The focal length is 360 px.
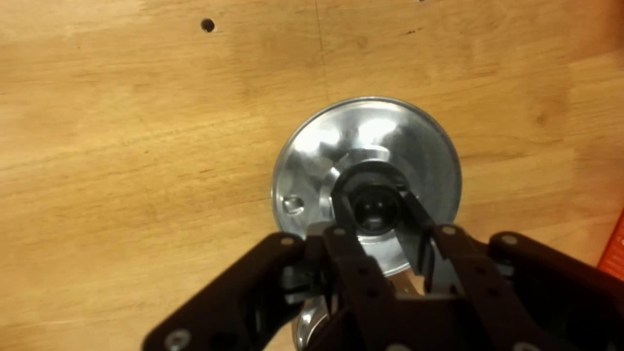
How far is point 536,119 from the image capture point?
1.010ft

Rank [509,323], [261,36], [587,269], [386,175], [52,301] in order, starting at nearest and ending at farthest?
1. [509,323]
2. [587,269]
3. [386,175]
4. [261,36]
5. [52,301]

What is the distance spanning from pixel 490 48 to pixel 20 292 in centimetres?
44.7

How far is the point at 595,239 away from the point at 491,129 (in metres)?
0.174

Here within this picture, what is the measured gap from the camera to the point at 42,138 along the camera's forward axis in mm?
272

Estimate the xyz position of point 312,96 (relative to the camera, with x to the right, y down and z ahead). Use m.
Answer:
(-0.001, -0.064, 0.282)

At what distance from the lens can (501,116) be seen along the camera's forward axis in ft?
0.997

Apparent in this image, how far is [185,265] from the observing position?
322mm

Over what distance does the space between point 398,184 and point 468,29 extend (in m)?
0.178

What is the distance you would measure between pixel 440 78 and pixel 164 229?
0.262 metres

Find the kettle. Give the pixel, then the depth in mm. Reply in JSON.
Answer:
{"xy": [302, 327], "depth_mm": 279}

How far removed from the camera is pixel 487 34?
279 millimetres

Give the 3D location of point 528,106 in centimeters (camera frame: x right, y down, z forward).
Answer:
(18.2, -6.1, 30.3)

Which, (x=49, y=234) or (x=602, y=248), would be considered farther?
(x=602, y=248)

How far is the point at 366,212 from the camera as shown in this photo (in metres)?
0.160

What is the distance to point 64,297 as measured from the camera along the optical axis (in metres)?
0.320

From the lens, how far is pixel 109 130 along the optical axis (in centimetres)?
27.5

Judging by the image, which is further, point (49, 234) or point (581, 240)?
point (581, 240)
